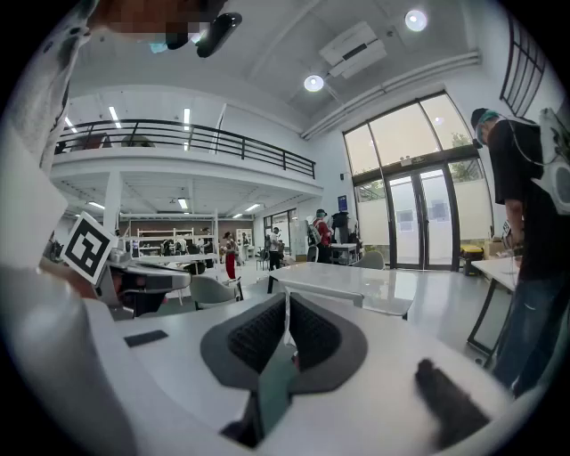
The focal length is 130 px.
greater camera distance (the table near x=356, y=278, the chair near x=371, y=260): chair
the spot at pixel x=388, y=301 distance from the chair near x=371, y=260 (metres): 1.26
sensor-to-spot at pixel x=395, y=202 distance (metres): 2.94
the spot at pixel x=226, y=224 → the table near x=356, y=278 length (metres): 5.33
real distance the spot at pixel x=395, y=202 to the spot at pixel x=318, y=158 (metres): 3.04
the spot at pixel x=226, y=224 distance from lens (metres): 5.27
